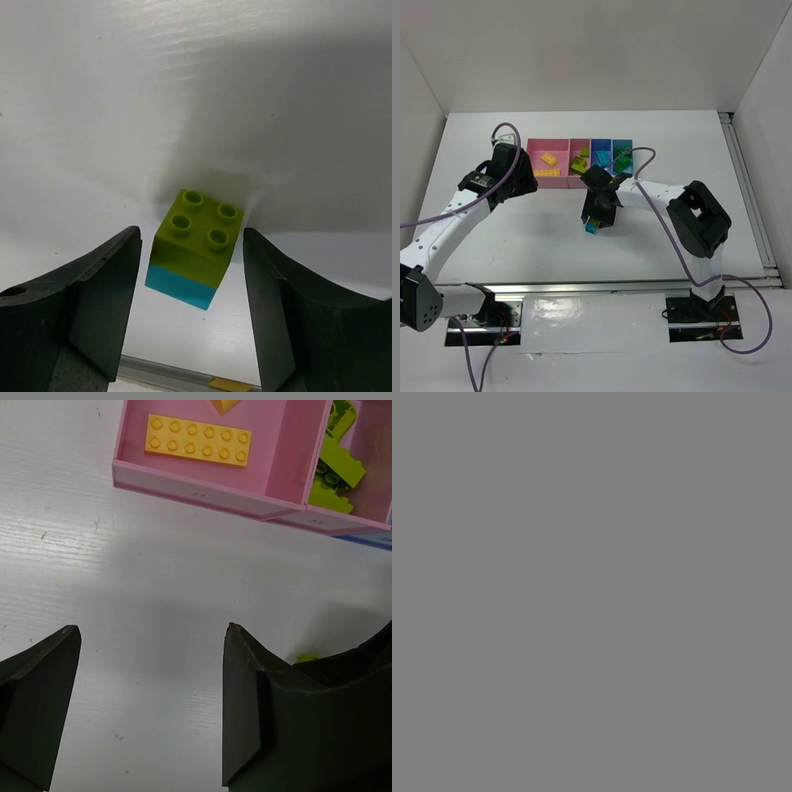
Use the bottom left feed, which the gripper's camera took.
For the wide pink bin at [198, 483] versus the yellow plate at [198, 440], closer to the camera is the wide pink bin.
The span of the yellow plate at [198, 440] from edge to edge is 3.3 cm.
The overall length of the yellow plate at [198, 440] works out to 9.6 cm.
